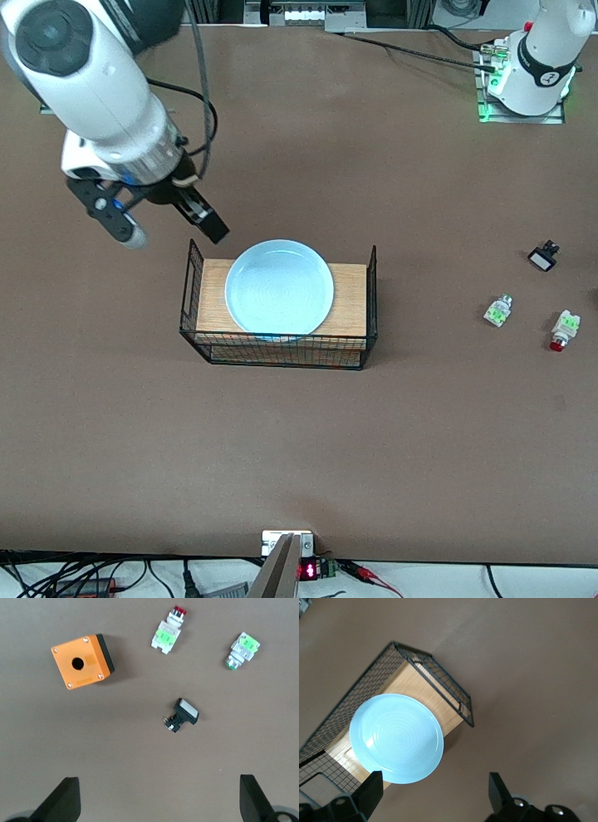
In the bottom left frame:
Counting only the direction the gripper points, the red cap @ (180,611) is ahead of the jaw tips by 32.3 cm.
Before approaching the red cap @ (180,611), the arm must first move 1.3 cm to the right and 15.4 cm up.
